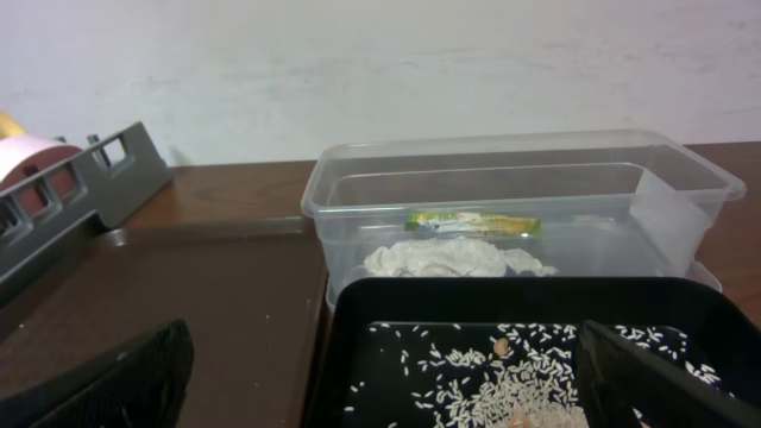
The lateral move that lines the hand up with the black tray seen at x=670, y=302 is 0.22 meters to the right.
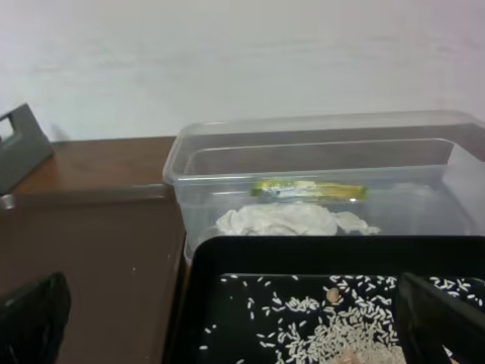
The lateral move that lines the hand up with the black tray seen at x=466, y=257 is 0.21 meters to the right.
